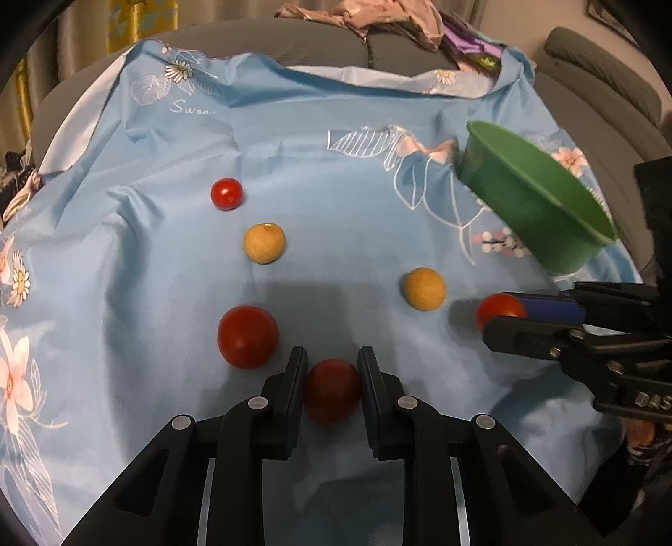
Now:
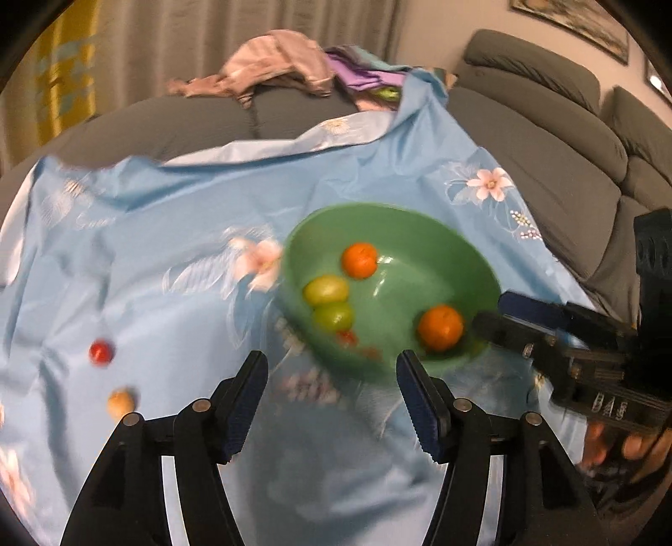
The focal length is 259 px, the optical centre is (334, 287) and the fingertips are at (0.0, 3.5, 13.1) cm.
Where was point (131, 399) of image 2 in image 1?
[282, 236]
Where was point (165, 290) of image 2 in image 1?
[327, 145]
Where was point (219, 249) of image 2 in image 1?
[380, 129]
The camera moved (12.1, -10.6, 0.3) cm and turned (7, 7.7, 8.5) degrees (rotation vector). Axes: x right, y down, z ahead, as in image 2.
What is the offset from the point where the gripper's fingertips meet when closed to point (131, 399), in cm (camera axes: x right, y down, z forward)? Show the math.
In image 1: (282, 236)
Lens distortion: too large to triangulate
Estimated depth ≈ 16.0 cm
Right of the camera ≈ -18.0 cm
Down from the camera ≈ 9.9 cm
Offset = (right, down, depth) - fingertips = (-18.0, 9.9, 16.0) - (0.0, 3.5, 13.1) = (-18.0, 6.4, 2.9) cm
Would closing now pinch that exact spot? no
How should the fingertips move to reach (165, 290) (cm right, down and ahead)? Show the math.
In image 1: (327, 145)
Lens distortion: too large to triangulate
Estimated depth ≈ 22.8 cm
Right of the camera ≈ -17.7 cm
Down from the camera ≈ 0.3 cm
Offset = (right, down, depth) - fingertips = (-17.7, 0.3, 22.8) - (0.0, 3.5, 13.1) = (-17.7, -3.2, 9.7) cm
Would closing now pinch that exact spot? no
